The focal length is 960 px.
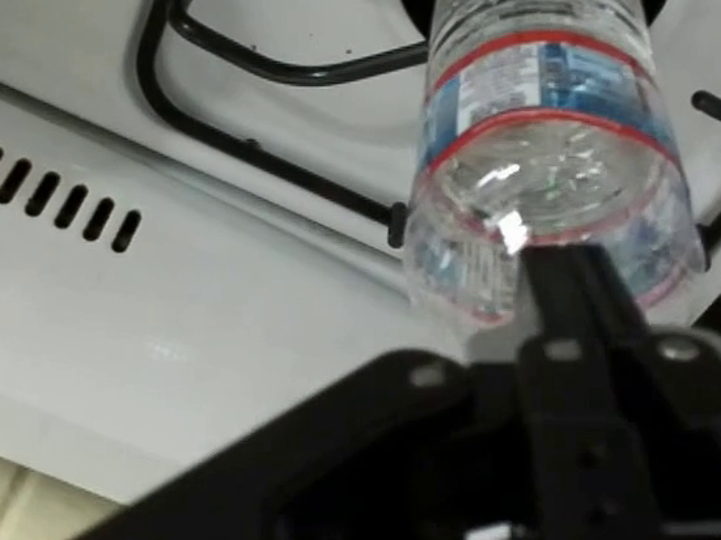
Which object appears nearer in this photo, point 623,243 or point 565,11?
point 623,243

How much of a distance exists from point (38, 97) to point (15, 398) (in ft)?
0.389

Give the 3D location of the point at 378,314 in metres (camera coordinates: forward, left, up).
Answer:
(0.385, -0.007, -0.018)

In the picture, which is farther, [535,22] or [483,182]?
[535,22]

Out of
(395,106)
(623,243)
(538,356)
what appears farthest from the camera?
(395,106)

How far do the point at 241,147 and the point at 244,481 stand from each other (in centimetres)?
28.5

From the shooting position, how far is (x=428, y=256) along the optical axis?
20.8cm

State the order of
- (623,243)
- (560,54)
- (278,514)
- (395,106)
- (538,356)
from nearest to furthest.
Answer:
(278,514) → (538,356) → (623,243) → (560,54) → (395,106)

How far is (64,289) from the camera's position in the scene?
1.103 feet

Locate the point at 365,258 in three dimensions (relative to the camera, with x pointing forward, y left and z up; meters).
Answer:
(0.396, -0.002, 0.005)

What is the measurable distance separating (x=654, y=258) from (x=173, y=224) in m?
0.218

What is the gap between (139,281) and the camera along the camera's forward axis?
34.8 cm

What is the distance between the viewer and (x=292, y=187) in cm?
38.1

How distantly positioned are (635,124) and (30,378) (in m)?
0.219

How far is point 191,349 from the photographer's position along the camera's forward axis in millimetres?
344

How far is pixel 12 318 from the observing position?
0.327 m

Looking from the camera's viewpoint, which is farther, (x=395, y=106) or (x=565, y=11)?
(x=395, y=106)

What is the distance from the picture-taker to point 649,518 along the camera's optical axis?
89mm

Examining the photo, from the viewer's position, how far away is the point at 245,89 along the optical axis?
14.41 inches

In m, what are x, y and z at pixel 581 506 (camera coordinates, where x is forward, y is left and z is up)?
(0.091, -0.021, -0.022)

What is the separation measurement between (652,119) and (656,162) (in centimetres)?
1.4

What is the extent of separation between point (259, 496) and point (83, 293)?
25.5 cm

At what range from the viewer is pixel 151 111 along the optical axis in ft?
1.202
